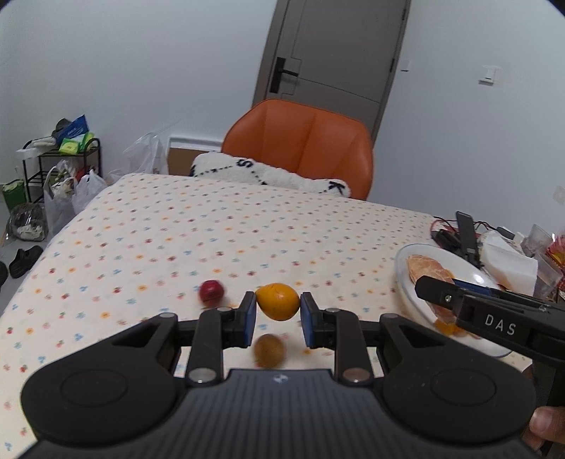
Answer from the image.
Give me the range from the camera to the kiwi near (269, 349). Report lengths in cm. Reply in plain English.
It's 19.8 centimetres away.
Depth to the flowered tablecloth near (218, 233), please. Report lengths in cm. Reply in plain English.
I'd say 32.8 centimetres.
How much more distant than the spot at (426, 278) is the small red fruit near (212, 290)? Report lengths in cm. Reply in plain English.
Roughly 4.8 centimetres farther from the camera.
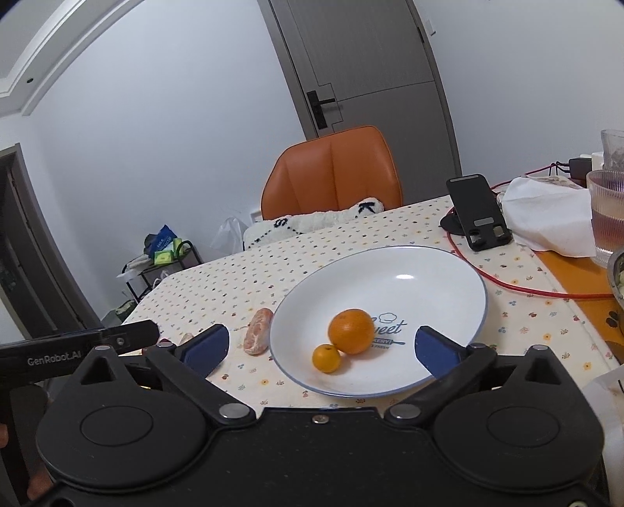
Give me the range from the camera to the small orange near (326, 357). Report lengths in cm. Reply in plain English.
It's 23.6 centimetres away.
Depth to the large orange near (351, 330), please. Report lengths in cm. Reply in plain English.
I'd say 23.5 centimetres.
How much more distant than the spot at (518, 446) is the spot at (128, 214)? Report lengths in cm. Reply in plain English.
Roughly 181.6 centimetres farther from the camera.
